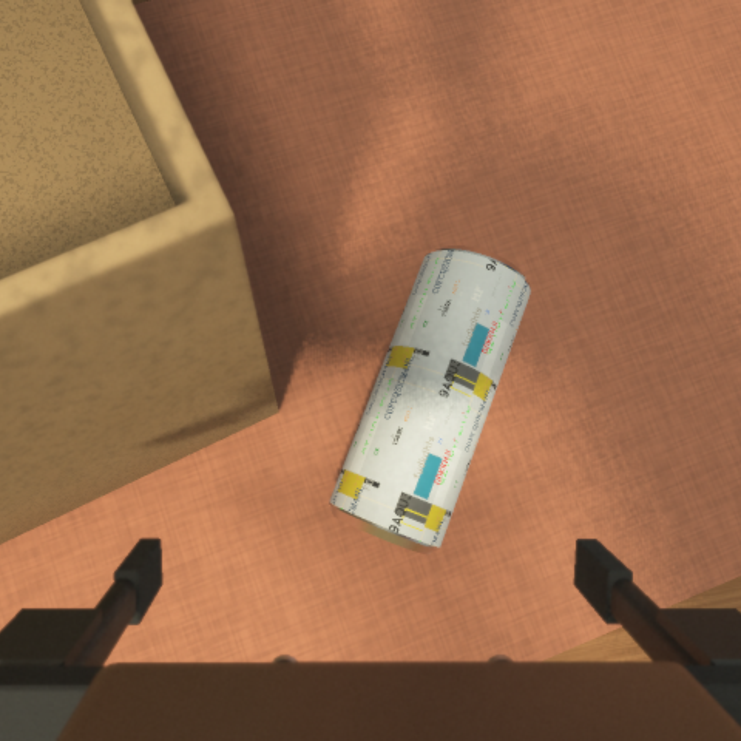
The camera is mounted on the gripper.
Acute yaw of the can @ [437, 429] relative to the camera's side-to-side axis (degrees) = 69
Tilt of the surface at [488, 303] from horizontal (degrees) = 10
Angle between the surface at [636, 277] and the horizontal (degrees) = 0
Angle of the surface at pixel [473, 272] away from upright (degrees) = 76
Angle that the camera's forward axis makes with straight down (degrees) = 11
